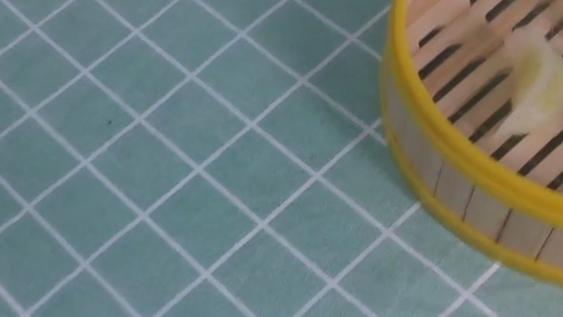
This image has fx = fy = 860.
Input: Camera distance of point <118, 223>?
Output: 0.440 meters
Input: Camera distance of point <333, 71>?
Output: 0.484 meters
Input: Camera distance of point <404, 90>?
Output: 0.403 meters
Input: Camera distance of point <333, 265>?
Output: 0.424 meters
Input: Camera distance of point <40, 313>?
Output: 0.415 meters
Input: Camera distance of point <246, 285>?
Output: 0.420 meters
